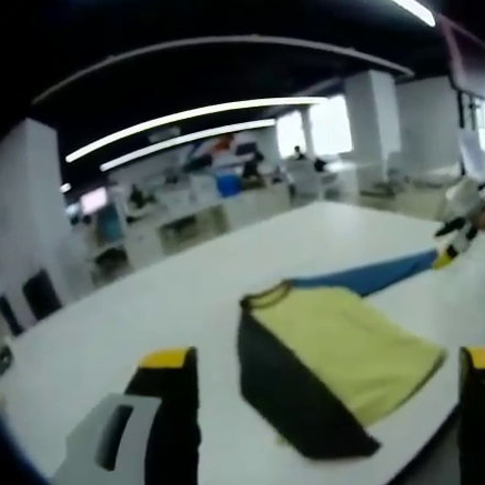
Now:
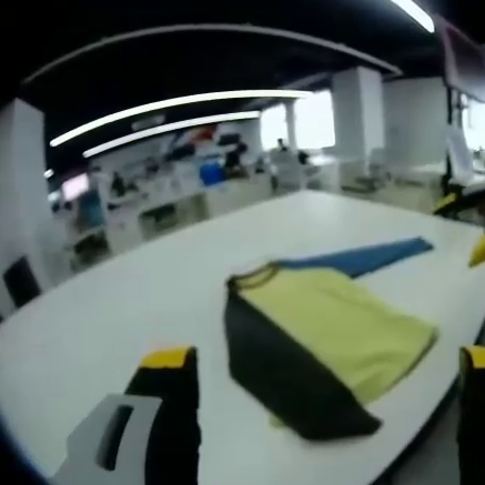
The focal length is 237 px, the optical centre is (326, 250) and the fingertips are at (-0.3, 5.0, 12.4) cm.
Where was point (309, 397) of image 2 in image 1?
[312, 419]
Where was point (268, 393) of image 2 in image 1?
[274, 412]
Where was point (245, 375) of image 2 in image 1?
[254, 394]
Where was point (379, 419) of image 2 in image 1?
[379, 441]
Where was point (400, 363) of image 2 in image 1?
[403, 387]
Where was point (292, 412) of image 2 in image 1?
[296, 432]
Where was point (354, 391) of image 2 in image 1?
[356, 414]
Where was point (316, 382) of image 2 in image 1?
[320, 404]
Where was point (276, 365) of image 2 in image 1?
[283, 386]
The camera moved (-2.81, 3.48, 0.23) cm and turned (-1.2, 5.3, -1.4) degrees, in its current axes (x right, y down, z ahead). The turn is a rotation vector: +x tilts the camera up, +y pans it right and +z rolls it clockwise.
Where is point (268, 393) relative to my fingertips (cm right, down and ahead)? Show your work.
Match in image 1: (274, 412)
Lens distortion: too large to triangulate
Depth ≈ 28.0 cm
Right of the camera ≈ -8.1 cm
Down from the camera ≈ 19.9 cm
From the fingertips = (right, down, depth) - fingertips = (-8.1, 19.9, 28.0) - (-0.3, 5.0, 12.4) = (-7.8, 14.9, 15.6) cm
Would closing now pinch that exact spot? no
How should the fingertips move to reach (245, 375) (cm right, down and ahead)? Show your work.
Match in image 1: (254, 394)
Lens distortion: too large to triangulate
Depth ≈ 30.8 cm
Right of the camera ≈ -12.2 cm
Down from the camera ≈ 18.9 cm
From the fingertips = (right, down, depth) - fingertips = (-12.2, 18.9, 30.8) - (-0.3, 5.0, 12.4) = (-11.9, 13.9, 18.4) cm
Would closing now pinch that exact spot? no
